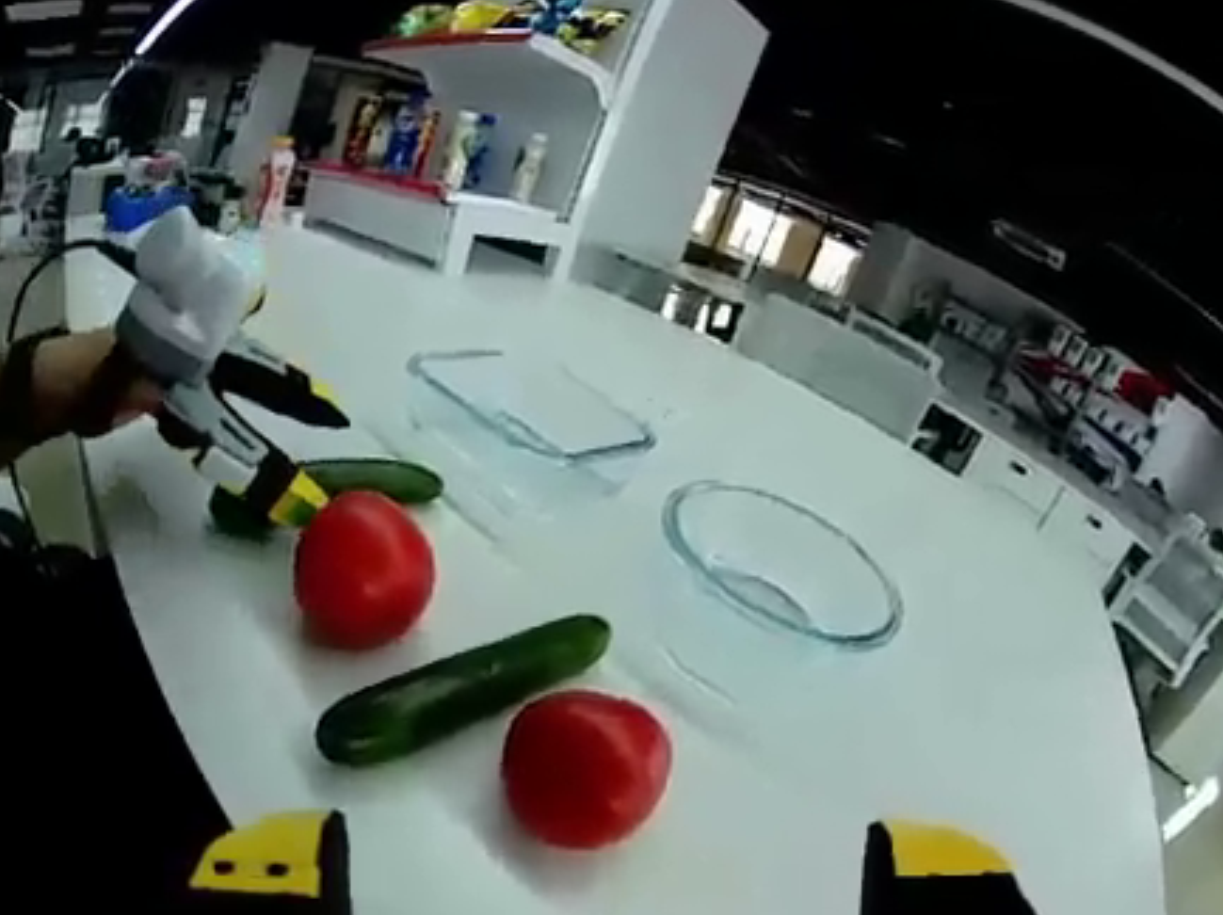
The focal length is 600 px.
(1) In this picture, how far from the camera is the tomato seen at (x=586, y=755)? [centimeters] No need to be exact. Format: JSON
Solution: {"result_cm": 21}
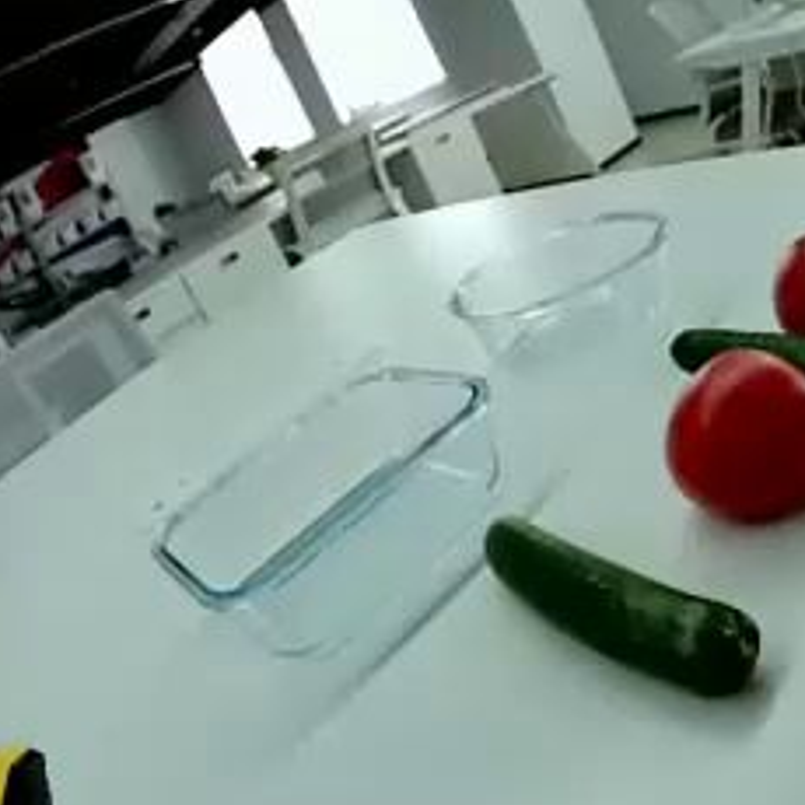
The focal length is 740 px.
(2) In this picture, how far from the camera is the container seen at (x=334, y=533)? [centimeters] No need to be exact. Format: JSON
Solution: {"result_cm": 33}
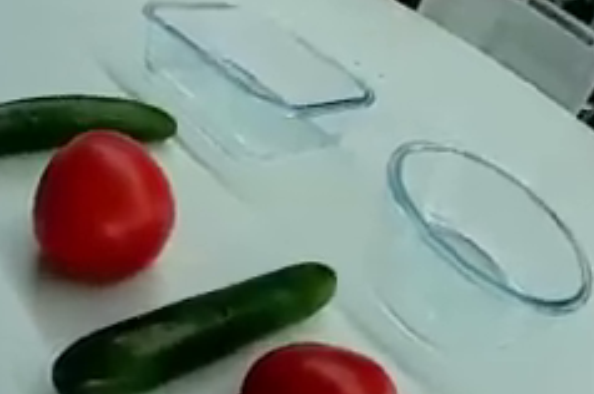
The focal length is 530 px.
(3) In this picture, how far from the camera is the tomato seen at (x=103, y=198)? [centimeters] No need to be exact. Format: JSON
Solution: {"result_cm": 23}
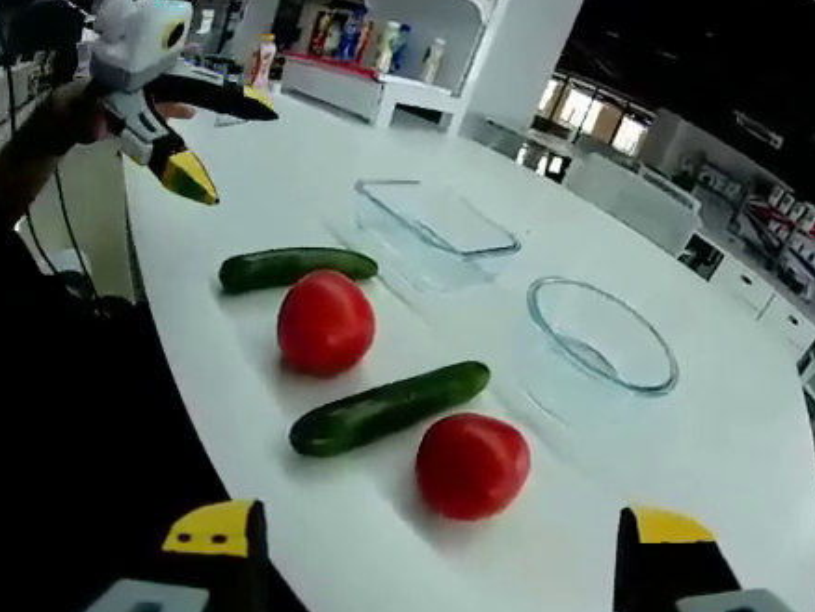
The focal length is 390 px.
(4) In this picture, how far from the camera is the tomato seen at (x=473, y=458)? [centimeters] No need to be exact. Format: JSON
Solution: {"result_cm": 20}
